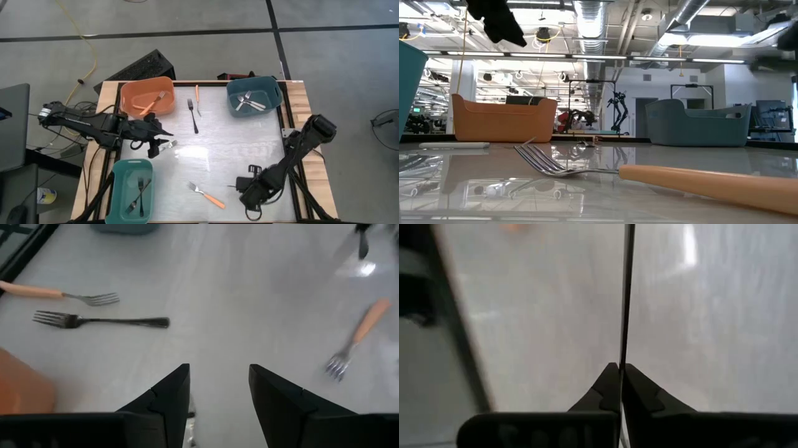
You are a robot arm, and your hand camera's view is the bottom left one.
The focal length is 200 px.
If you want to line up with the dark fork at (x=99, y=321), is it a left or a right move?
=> left
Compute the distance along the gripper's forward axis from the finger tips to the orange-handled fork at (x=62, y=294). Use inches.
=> 10.1
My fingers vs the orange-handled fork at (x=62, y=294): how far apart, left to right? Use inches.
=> 10.0 left
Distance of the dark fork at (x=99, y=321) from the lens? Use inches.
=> 13.4
